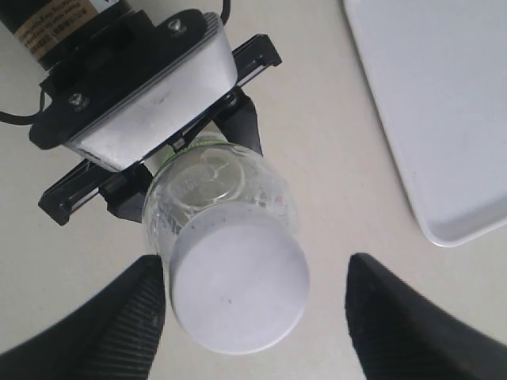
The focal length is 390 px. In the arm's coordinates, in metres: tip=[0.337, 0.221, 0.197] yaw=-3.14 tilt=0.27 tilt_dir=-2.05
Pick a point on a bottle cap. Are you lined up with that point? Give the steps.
Bottle cap: at (240, 297)
Spot straight below the gripper: (257, 283)
Error right in the image ≈ -0.007 m
Error up in the image ≈ 0.002 m
Image right, in the arm's axes = (cos(yaw), sin(yaw)) = (cos(-3.14), sin(-3.14)) = (-1.000, -0.002)
Image up, in the arm's axes = (-sin(yaw), cos(yaw)) = (0.002, -1.000)
Move = error right × image right + error up × image up = -0.007 × (-1.000, -0.002) + 0.002 × (0.002, -1.000) = (0.007, -0.002) m
Target = tip + move = (0.337, 0.221) + (0.007, -0.002) = (0.344, 0.219) m
Distance to move = √(0.007² + (-0.002)²) = 0.007 m
Lined up (within 0.02 m)? 0.007 < 0.02, so yes
